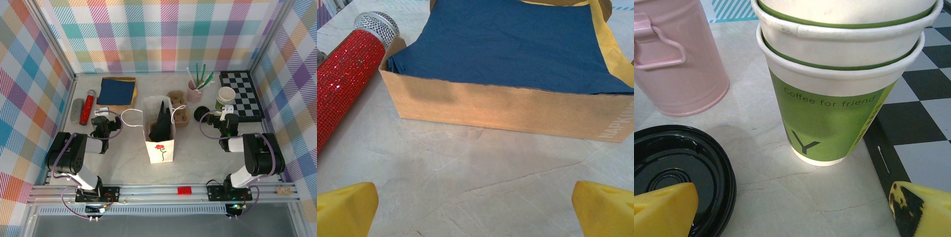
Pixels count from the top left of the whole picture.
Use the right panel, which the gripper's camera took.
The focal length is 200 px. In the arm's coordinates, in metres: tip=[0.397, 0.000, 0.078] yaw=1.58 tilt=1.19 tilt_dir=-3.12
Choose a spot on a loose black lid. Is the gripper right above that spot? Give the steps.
Loose black lid: at (676, 170)
Spot straight below the gripper: (795, 226)
Offset right in the image ≈ -0.087 m
Offset up in the image ≈ 0.031 m
Image right, in the arm's axes = (cos(yaw), sin(yaw)) = (cos(1.58), sin(1.58)) = (-0.009, 1.000)
Image up, in the arm's axes = (-sin(yaw), cos(yaw)) = (-1.000, -0.009)
Move = offset right × image right + offset up × image up = -0.087 × (-0.009, 1.000) + 0.031 × (-1.000, -0.009) = (-0.030, -0.087) m
Target = tip + move = (0.397, 0.000) + (-0.030, -0.087) = (0.367, -0.087) m
Length of the move = √((-0.030)² + (-0.087)²) = 0.092 m
Lined up (within 0.02 m)? 0.092 ≥ 0.02, so no
